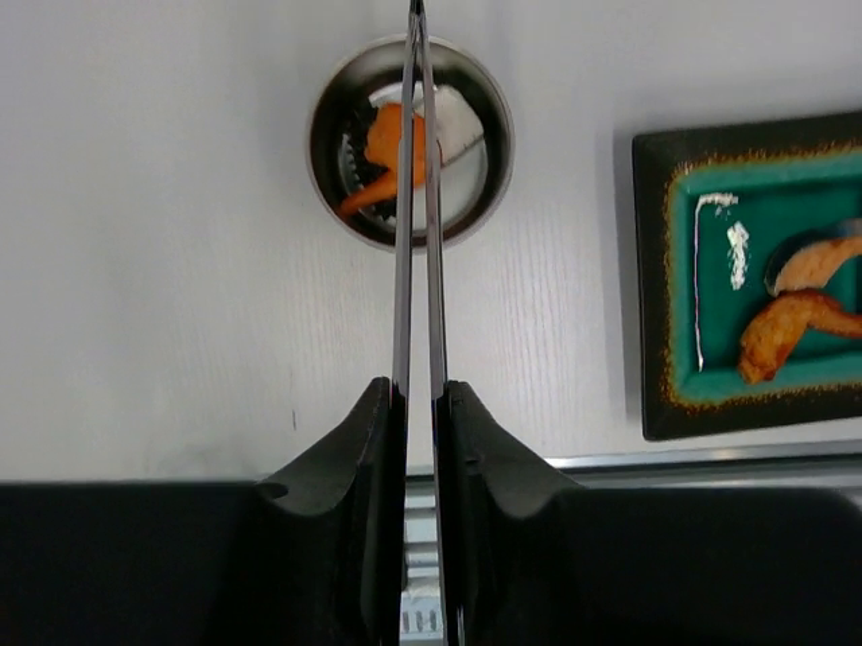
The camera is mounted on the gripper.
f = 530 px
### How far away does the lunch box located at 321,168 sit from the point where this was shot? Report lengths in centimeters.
Approximately 30.9cm.

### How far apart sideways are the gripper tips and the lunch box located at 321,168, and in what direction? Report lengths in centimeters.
About 6.5cm to the left.

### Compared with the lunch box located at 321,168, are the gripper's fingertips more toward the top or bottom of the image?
The gripper's fingertips are closer to the bottom edge than the lunch box located at 321,168.

